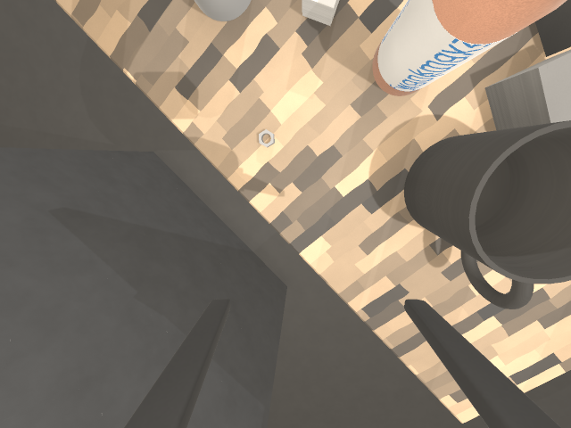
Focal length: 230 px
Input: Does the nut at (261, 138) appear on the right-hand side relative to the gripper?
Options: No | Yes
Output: No
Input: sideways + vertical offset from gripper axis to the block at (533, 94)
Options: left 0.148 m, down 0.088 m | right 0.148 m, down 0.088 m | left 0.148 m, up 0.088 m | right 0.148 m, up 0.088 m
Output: right 0.148 m, up 0.088 m
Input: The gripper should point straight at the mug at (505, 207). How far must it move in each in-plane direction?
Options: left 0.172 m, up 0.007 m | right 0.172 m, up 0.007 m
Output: right 0.172 m, up 0.007 m
